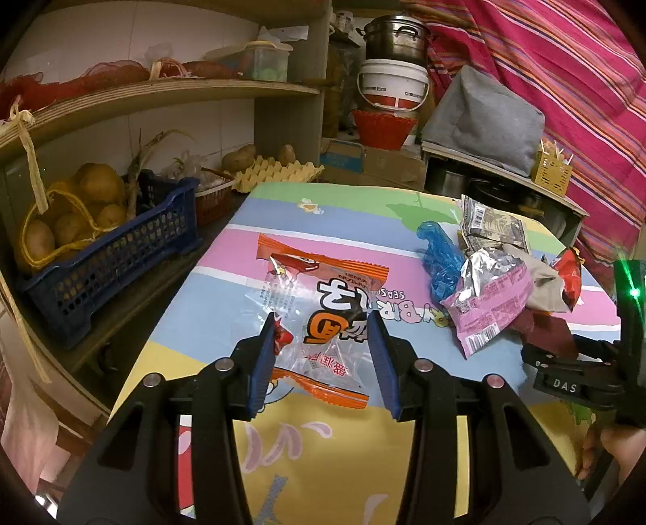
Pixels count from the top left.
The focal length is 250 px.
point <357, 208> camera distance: 41.3 cm
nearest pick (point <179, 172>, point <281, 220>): Point <281, 220>
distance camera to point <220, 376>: 6.7 cm
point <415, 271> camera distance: 28.4 cm
